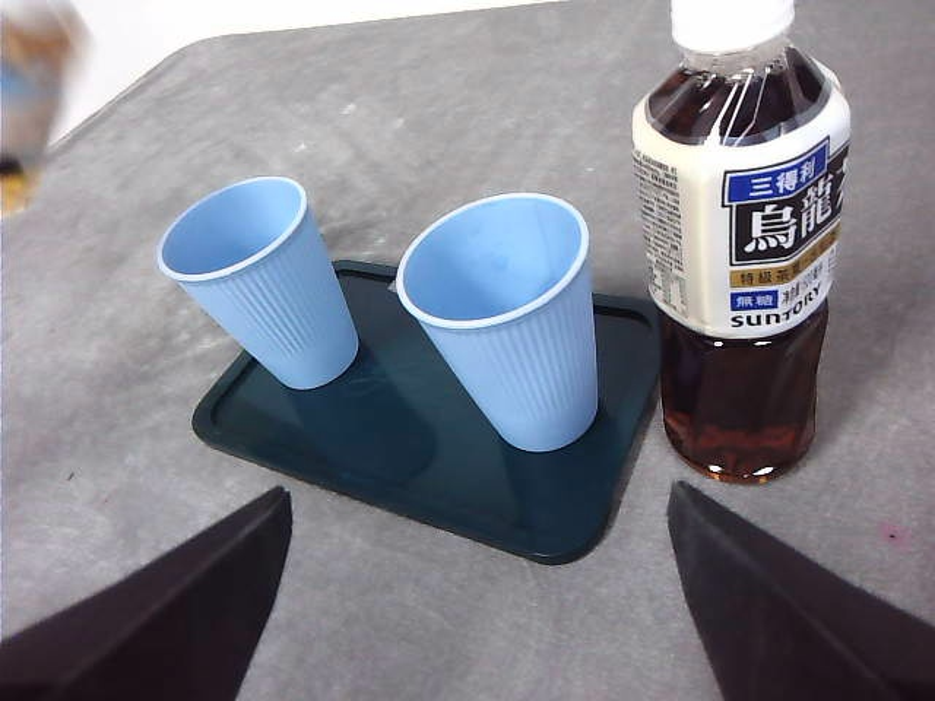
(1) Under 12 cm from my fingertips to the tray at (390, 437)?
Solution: no
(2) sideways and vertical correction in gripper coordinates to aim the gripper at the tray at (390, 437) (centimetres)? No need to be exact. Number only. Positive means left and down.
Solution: [5, 10]
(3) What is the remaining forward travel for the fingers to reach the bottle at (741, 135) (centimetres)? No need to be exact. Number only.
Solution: 8
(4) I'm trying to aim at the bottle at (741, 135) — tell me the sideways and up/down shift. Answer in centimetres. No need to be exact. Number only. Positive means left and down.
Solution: [-7, -6]
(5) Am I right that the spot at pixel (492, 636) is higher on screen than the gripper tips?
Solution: no
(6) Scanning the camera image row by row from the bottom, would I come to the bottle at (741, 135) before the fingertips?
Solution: no
